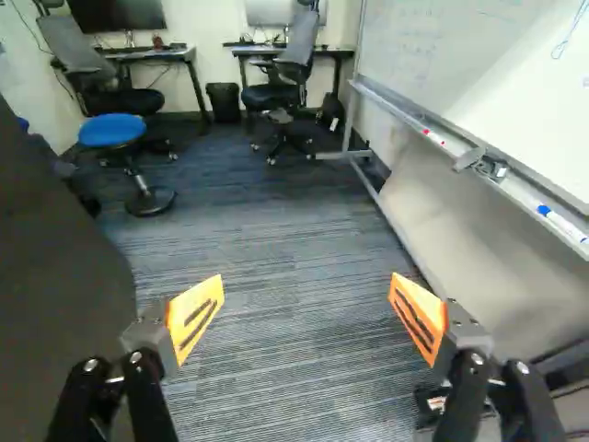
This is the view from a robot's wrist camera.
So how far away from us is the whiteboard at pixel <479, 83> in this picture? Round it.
roughly 70cm
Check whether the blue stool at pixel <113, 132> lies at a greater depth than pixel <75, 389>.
yes
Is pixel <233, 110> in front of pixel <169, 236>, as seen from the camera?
no
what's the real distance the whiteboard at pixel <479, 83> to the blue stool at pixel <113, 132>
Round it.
roughly 163cm
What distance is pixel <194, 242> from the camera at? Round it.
roughly 132cm
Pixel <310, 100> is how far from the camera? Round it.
roughly 295cm
